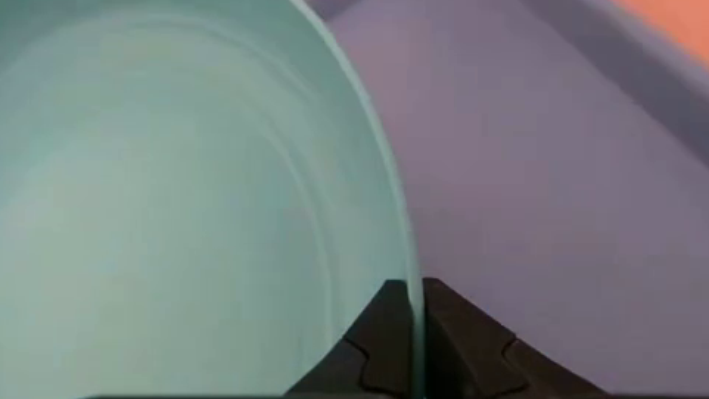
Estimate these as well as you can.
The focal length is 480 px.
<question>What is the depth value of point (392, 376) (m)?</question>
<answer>0.062 metres from the camera.</answer>
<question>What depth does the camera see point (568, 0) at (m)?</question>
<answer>I'd say 0.264 metres.</answer>
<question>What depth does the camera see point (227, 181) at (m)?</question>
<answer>Looks like 0.144 metres.</answer>
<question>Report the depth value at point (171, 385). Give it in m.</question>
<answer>Close to 0.139 metres.</answer>
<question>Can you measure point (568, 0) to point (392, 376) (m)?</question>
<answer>Around 0.267 metres, point to point.</answer>
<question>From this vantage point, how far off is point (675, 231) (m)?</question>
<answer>Depth: 0.197 metres.</answer>
